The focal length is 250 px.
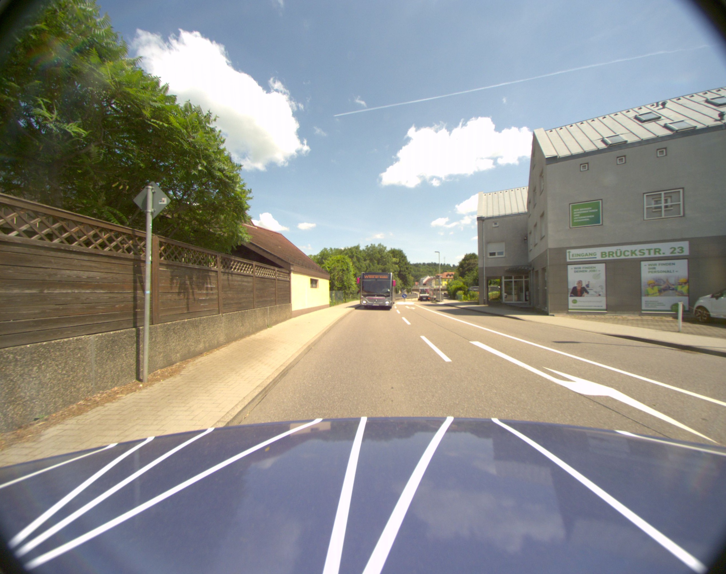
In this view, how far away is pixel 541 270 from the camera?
16.3 meters

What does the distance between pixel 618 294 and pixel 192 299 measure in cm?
1766

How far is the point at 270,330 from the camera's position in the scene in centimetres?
935

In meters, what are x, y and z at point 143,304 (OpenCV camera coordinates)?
(-3.60, 0.24, 4.16)

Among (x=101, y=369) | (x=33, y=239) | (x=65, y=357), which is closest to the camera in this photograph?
(x=33, y=239)

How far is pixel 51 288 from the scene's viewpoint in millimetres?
2968

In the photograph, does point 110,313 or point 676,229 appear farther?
point 676,229

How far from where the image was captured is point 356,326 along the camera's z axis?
11.3 metres

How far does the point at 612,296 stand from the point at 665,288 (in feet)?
6.13

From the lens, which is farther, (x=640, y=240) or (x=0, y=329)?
(x=640, y=240)

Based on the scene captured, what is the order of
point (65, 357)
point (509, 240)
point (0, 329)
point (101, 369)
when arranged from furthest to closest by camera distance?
point (509, 240) > point (101, 369) > point (65, 357) > point (0, 329)

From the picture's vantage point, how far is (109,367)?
349 centimetres

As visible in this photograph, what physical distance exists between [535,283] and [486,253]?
697 centimetres

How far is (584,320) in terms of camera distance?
12.6 metres

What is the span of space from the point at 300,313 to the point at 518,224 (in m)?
21.4

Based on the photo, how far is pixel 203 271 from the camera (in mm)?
5821

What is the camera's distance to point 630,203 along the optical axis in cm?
1235

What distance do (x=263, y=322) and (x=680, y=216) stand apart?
1866 cm

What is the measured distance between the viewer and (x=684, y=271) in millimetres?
11526

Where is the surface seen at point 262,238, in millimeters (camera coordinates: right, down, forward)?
(-7116, -3570, 17852)

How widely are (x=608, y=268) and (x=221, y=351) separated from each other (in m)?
17.2

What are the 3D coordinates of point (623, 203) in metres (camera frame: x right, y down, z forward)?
(12.64, -4.19, 12.44)

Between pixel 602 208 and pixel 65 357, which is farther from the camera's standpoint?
pixel 602 208
